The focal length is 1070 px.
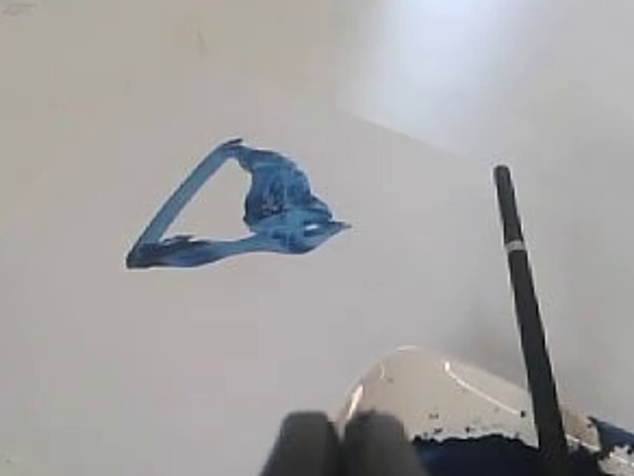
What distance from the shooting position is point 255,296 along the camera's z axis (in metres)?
0.50

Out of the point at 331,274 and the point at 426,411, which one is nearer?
the point at 426,411

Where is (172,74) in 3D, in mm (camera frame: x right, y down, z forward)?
(-84, -95, 620)

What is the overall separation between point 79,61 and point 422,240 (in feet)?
0.74

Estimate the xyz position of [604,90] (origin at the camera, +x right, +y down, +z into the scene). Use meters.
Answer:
(0.189, -0.097, 0.698)

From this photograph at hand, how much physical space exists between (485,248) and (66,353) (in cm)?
22.1

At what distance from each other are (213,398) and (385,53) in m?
0.31

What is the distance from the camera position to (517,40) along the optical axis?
728mm

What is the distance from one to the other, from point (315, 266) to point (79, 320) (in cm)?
11.7

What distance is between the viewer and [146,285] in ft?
1.62

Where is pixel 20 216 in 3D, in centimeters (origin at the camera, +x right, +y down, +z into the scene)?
(-14.2, -1.1, 51.4)

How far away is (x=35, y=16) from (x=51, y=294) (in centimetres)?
23.1

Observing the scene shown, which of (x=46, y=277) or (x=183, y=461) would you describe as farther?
(x=46, y=277)

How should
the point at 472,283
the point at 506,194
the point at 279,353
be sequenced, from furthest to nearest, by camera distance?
the point at 506,194 > the point at 472,283 > the point at 279,353

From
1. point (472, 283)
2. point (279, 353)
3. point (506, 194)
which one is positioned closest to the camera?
point (279, 353)

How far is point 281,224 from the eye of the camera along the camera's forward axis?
0.54 m

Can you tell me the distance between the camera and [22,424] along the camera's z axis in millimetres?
430

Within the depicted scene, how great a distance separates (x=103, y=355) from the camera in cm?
46.0

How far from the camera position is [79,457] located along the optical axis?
0.42m

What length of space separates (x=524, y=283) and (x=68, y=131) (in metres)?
0.25

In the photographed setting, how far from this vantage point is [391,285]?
0.52 meters

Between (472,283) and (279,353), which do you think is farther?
(472,283)

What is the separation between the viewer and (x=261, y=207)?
547 millimetres
